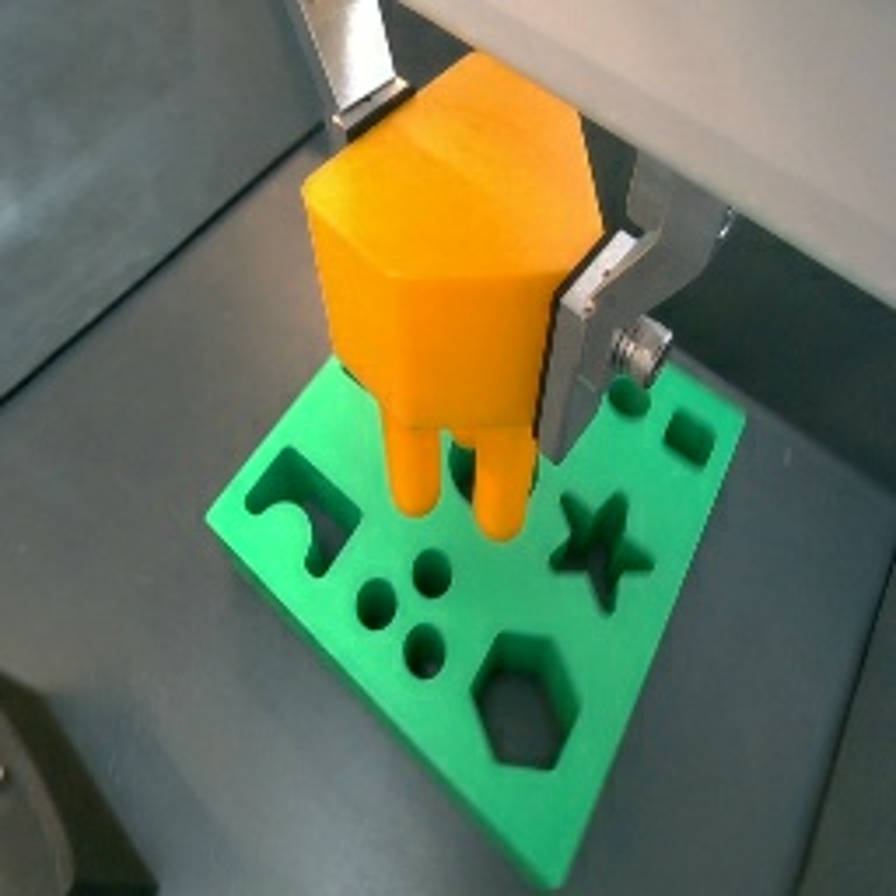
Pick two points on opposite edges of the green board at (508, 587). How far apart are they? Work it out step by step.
Real size ~ 23.9 cm
Endpoints: (233, 479), (657, 646)
Apparent size = sqrt((657 - 233)**2 + (646 - 479)**2) = 456 px
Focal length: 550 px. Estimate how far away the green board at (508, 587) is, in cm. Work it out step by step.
Distance from the camera = focal length * real size / apparent size = 550 * 23.9 / 456 = 28.8 cm
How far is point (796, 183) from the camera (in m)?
0.062
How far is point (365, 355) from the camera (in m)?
0.141
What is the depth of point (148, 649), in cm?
32.5
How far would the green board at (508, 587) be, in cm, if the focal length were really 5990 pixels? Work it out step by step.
Distance from the camera = focal length * real size / apparent size = 5990 * 23.9 / 456 = 313.9 cm
